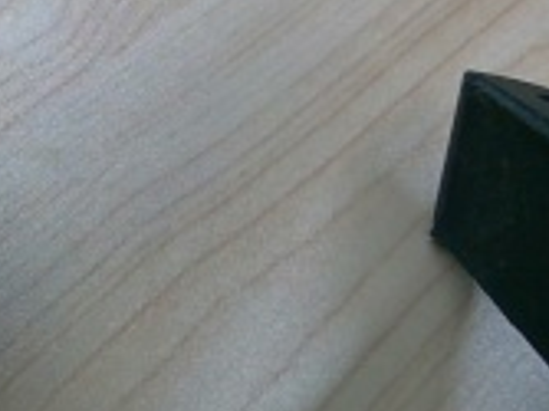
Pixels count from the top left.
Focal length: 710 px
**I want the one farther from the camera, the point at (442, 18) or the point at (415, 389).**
the point at (442, 18)

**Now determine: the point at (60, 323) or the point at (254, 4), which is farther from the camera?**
the point at (254, 4)

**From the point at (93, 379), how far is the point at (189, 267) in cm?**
1.9 cm

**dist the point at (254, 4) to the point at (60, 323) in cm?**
5.9 cm

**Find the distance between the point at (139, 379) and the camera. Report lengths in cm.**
9.1 cm

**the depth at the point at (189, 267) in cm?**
9.8 cm

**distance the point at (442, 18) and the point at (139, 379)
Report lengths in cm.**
7.4 cm

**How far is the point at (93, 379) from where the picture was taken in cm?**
9.0 cm

